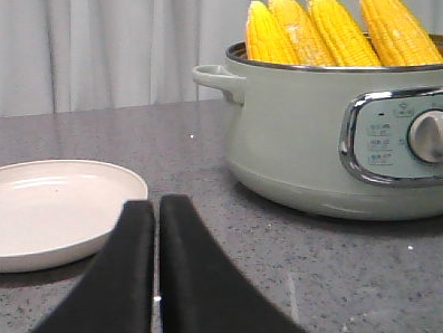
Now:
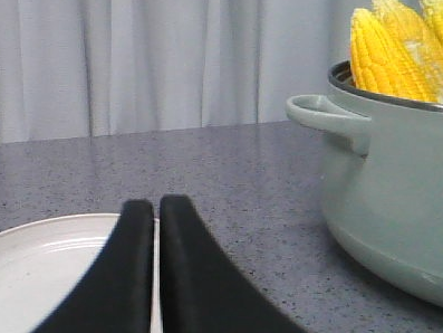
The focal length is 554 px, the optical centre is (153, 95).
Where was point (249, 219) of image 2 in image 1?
[175, 166]
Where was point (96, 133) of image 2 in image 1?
[59, 110]
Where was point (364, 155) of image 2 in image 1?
[242, 104]
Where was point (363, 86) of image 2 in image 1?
[251, 58]
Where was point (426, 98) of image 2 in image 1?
[291, 63]
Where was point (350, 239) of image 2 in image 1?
[236, 167]
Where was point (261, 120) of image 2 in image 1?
[201, 97]
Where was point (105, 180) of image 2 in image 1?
[64, 143]
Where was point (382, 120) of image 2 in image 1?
[251, 78]
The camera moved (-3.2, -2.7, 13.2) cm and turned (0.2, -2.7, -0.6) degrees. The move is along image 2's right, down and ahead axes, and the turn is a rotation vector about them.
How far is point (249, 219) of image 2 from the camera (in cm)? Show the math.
Match in image 1: (175, 166)
Lens distortion: small
Without the rotation = (175, 166) rotated by (-0.2, 2.7, 0.6) degrees = (200, 169)
Disparity in y = 169 - 219 = -50 px
Pixels from centre = 169 - 95 = 74 px
Depth = (focal length · move down - pixels from centre · move ahead) / disparity = (554 · (-2.7) - 74 · 13.2) / (-50) = (-1495.8 - 976.8) / (-50) = -2472.6 / (-50) = 49.5 cm
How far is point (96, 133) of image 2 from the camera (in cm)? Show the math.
Match in image 1: (59, 110)
Lens distortion: small
Without the rotation = (59, 110) rotated by (-0.2, 2.7, 0.6) degrees = (85, 111)
Disparity in y = 111 - 133 = -22 px
Pixels from centre = 111 - 95 = 16 px
Depth = (focal length · move down - pixels from centre · move ahead) / disparity = (554 · (-2.7) - 16 · 13.2) / (-22) = (-1495.8 - 211.2) / (-22) = -1707 / (-22) = 77.6 cm
